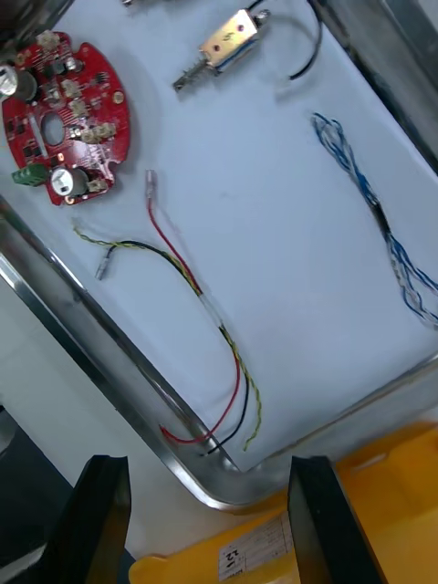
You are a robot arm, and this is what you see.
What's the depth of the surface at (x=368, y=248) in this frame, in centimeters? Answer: 21.3
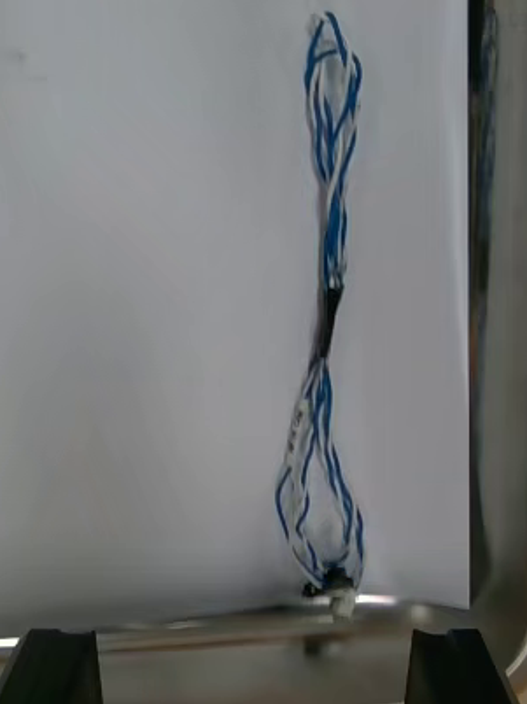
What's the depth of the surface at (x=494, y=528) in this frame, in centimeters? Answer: 18.8
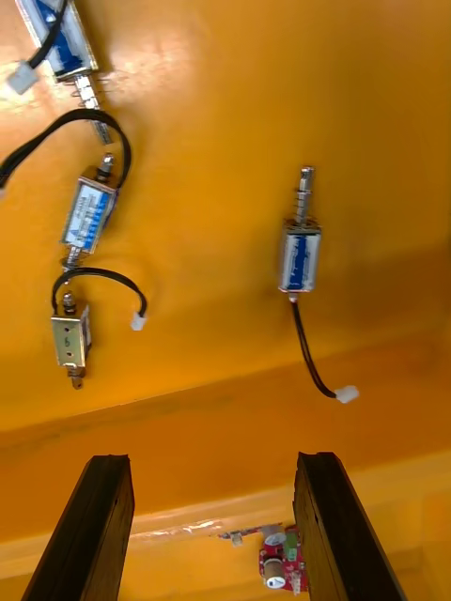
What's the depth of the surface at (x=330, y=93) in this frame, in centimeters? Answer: 13.7
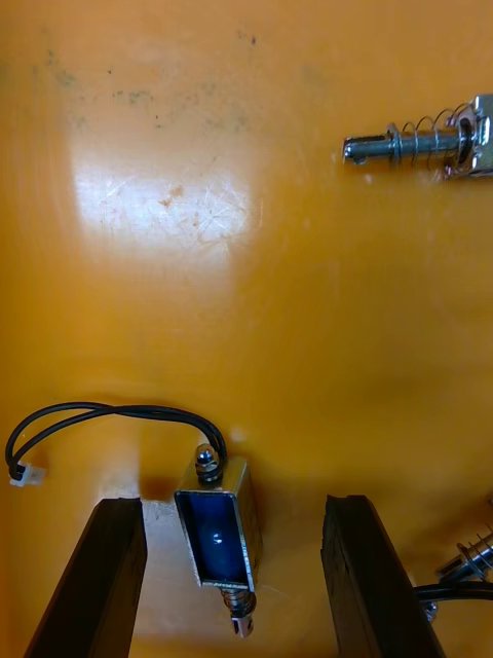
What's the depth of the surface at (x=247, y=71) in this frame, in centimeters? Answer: 9.0
